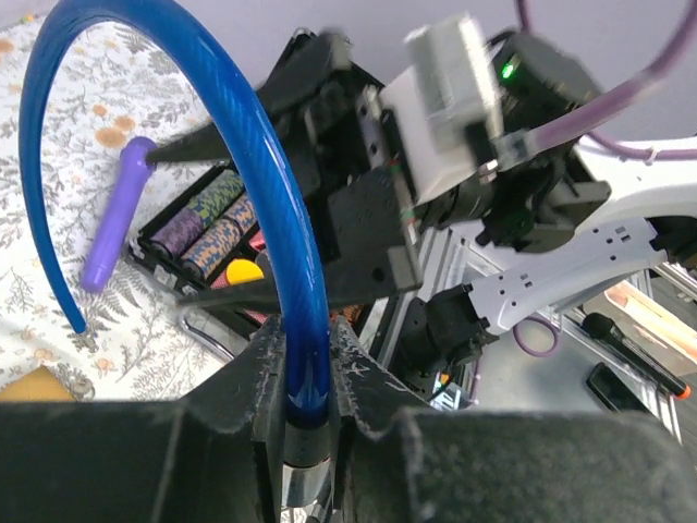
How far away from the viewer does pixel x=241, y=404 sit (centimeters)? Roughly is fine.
Close to 8 centimeters.
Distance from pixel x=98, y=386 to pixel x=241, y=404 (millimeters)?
Looks like 461 millimeters.
